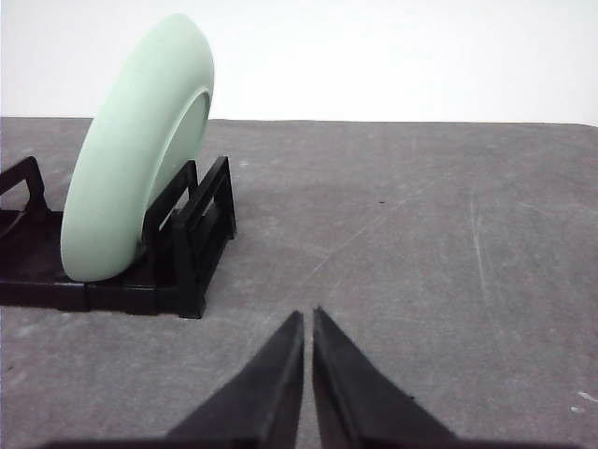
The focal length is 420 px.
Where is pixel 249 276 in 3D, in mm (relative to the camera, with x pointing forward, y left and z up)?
(352, 48, -44)

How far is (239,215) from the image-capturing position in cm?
44.1

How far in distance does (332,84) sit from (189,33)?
45.5 cm

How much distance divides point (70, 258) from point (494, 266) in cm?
31.8

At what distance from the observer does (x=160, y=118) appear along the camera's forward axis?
0.24 meters

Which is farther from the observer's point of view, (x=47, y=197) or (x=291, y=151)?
(x=291, y=151)

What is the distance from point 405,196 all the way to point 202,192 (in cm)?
24.8

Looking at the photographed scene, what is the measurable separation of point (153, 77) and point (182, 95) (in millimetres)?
24

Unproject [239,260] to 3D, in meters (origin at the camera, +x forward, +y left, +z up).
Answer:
(0.370, 0.059, -0.033)

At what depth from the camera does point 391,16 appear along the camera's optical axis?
63.5cm

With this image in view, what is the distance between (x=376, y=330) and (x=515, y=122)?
0.56 m

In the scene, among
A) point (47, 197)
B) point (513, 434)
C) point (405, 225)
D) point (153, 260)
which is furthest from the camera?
point (47, 197)

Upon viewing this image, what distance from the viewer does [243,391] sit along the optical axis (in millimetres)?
80

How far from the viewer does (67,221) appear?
231mm

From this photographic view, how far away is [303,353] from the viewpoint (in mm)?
107

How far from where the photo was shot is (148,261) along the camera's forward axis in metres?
0.30

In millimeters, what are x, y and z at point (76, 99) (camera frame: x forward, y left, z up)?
(729, 396, 212)

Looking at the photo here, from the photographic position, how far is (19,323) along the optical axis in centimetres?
30.6

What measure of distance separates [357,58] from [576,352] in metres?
0.53

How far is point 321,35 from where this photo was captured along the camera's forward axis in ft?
2.15

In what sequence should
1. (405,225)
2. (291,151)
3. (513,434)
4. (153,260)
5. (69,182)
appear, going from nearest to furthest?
1. (513,434)
2. (153,260)
3. (405,225)
4. (69,182)
5. (291,151)

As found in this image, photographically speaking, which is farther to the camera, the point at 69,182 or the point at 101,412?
the point at 69,182

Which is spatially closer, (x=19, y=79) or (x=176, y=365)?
(x=176, y=365)
